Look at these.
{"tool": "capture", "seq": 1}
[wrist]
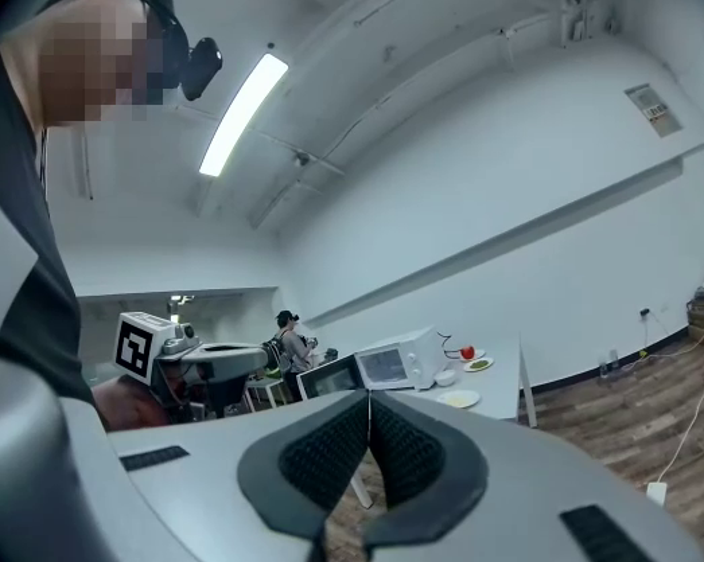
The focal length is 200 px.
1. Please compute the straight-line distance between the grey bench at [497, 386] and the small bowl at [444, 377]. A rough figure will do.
approximately 25 cm
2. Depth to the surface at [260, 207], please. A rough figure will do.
approximately 307 cm
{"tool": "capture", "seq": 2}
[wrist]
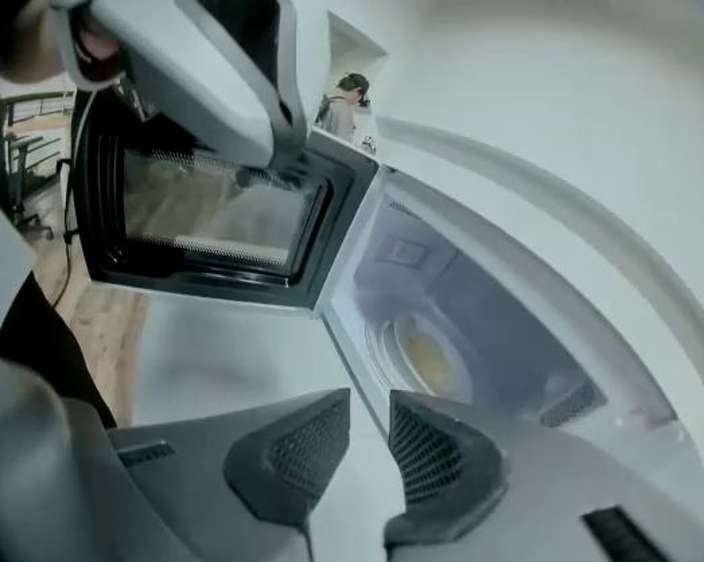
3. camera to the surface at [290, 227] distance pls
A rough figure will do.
approximately 26 cm
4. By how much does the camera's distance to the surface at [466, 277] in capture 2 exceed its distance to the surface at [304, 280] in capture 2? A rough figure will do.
approximately 11 cm
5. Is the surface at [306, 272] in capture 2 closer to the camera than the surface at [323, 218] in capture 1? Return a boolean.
true
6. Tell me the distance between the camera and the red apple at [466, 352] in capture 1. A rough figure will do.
approximately 100 cm
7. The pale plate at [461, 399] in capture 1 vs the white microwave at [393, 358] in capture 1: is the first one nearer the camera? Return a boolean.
true
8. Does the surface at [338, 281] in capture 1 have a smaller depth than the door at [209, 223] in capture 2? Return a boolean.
false
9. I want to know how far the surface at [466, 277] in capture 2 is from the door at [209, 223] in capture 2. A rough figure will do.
approximately 47 cm
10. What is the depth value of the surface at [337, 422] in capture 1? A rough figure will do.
approximately 7 cm
